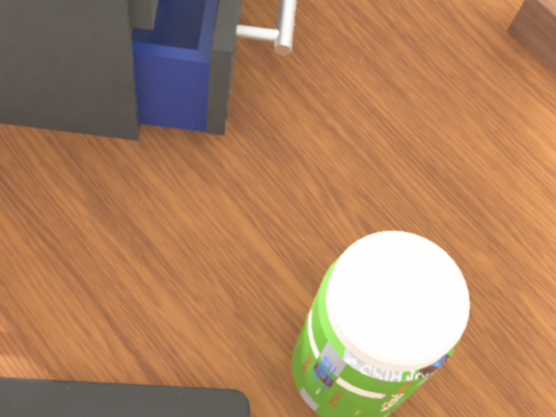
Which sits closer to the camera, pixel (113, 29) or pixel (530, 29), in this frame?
pixel (113, 29)
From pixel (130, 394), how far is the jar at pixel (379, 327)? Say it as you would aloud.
seventeen centimetres
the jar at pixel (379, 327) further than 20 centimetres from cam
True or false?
true
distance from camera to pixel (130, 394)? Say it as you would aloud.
forty-seven centimetres
